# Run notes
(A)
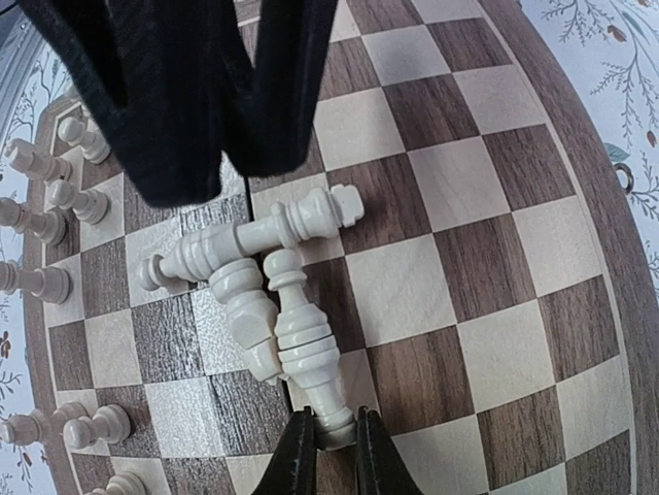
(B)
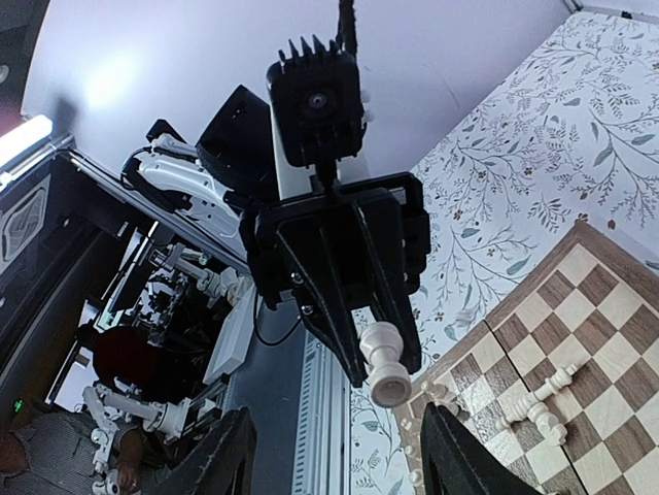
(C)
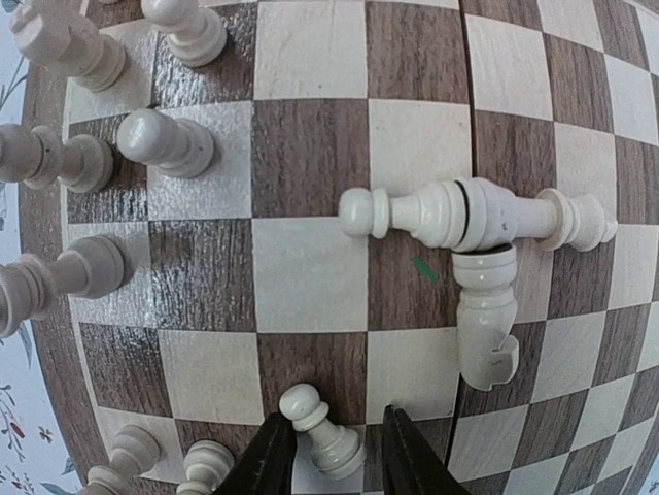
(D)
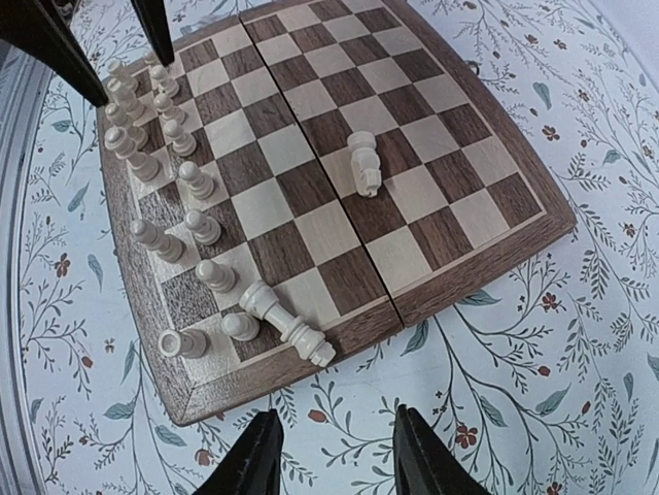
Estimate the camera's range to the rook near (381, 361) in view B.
~10.9 centimeters.
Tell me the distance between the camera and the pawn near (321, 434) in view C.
~9.0 centimeters.
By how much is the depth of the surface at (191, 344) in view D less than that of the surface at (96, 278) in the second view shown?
390.9 centimeters.
